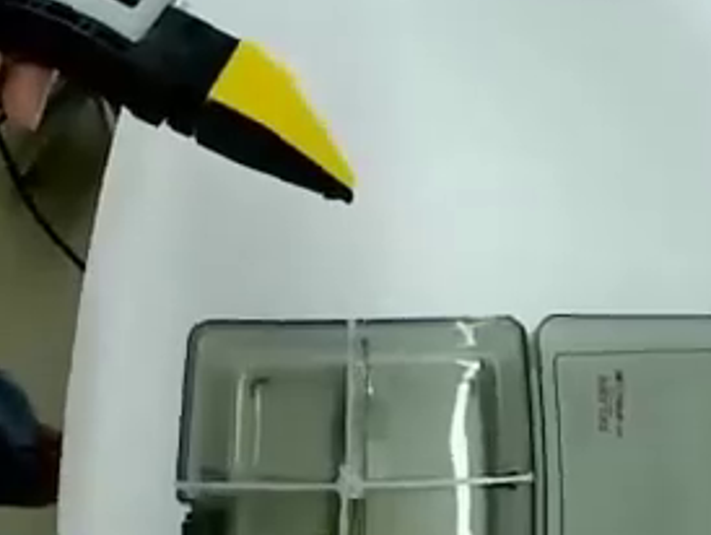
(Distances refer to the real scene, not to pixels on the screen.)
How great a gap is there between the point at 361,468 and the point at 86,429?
125 mm

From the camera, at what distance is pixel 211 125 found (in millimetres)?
132

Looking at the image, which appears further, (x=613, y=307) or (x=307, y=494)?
(x=613, y=307)

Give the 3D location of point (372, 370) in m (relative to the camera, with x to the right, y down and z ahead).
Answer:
(0.007, 0.042, 0.222)

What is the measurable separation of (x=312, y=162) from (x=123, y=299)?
151mm

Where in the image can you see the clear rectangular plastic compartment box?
(354, 447)

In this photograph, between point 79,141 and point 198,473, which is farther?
point 79,141

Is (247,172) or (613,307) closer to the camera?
(613,307)

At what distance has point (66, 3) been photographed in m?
0.109

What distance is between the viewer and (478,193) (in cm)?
25.3

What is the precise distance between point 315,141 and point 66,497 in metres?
0.193

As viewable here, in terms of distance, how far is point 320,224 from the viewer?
0.251 metres

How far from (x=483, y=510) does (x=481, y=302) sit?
0.286 ft

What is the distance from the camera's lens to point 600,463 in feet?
0.599

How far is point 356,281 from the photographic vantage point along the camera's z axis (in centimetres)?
23.9

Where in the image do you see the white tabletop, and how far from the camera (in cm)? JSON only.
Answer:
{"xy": [618, 84], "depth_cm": 27.6}

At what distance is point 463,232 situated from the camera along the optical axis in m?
0.245

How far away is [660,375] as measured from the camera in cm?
19.1

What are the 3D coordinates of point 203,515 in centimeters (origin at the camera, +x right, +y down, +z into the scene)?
(-5.2, 8.5, 16.9)
